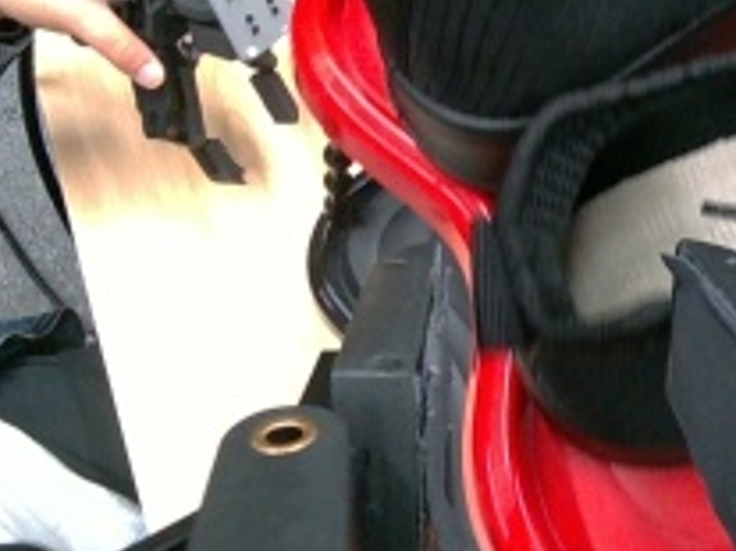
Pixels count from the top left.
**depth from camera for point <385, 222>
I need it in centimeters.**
47.0

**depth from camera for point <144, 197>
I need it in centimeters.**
58.9

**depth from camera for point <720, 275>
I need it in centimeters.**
8.6

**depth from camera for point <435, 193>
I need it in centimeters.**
25.1

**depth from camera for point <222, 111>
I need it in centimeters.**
61.9

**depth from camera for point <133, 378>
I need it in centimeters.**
54.1

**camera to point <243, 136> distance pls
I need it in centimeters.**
61.2

